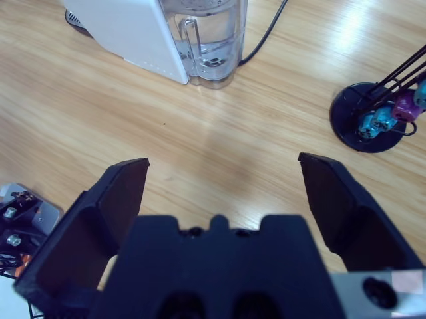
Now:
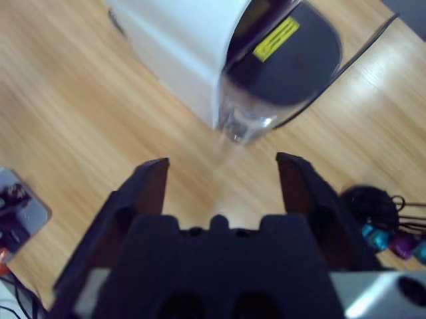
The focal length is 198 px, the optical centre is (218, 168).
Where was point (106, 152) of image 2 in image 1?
[96, 138]
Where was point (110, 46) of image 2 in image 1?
[74, 48]
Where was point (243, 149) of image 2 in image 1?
[221, 93]
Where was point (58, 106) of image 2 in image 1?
[43, 114]
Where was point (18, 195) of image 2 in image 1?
[27, 199]
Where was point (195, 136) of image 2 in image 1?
[172, 97]
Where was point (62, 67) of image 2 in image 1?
[39, 80]
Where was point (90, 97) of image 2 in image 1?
[68, 96]
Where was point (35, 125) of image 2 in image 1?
[29, 138]
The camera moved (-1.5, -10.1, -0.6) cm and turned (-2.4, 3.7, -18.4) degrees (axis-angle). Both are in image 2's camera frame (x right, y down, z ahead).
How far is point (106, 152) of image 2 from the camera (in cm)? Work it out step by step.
Match in image 1: (96, 138)
Lens distortion: small
Without the rotation = (96, 138) rotated by (2.4, -3.7, 18.4) degrees = (94, 87)
Shift in y = 87 − 152 = -65 px
Pixels from centre = 87 − 168 = -81 px
Depth = (focal length × move down − pixels from centre × move ahead) / shift = (198 × (-10.1) − (-81) × (-0.6)) / (-65) = (-1999.8 − 48.6) / (-65) = -2048.4 / (-65) = 31.5 cm
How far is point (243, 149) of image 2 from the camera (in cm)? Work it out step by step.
Match in image 1: (221, 93)
Lens distortion: small
Without the rotation = (221, 93) rotated by (2.4, -3.7, 18.4) degrees = (234, 87)
Shift in y = 87 − 149 = -62 px
Pixels from centre = 87 − 168 = -81 px
Depth = (focal length × move down − pixels from centre × move ahead) / shift = (198 × (-10.1) − (-81) × (-0.6)) / (-62) = (-1999.8 − 48.6) / (-62) = -2048.4 / (-62) = 33.0 cm
